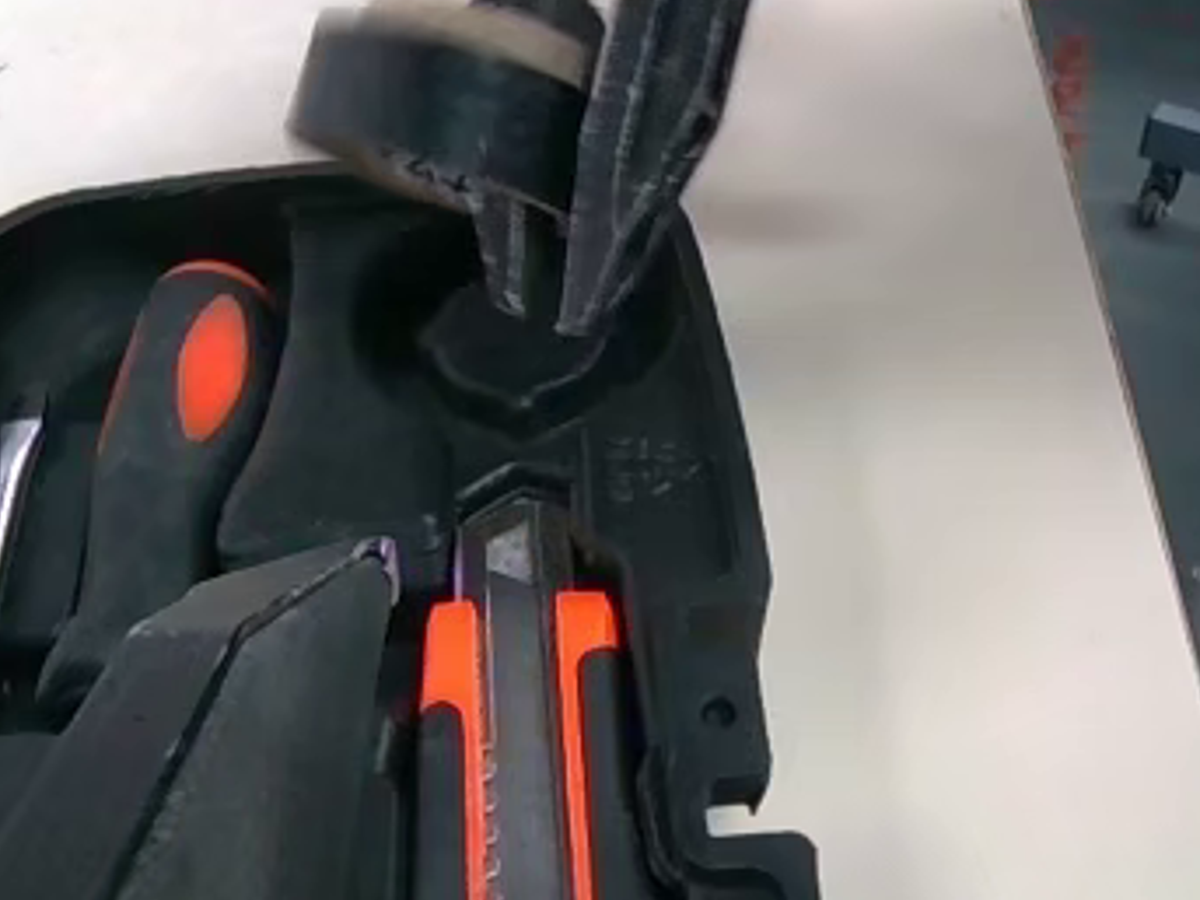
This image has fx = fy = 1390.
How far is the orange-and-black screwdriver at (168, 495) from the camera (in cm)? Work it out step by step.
Physical size ≈ 2.1 cm
Edges: (95, 472), (218, 511)
Apparent size = √((218 - 95)² + (511 - 472)²) = 129 px
Distance = focal length · physical size / apparent size = 1390 · 2.1 / 129 = 22.6 cm
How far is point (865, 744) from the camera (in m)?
0.212
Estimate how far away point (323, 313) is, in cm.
23.8
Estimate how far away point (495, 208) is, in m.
0.219
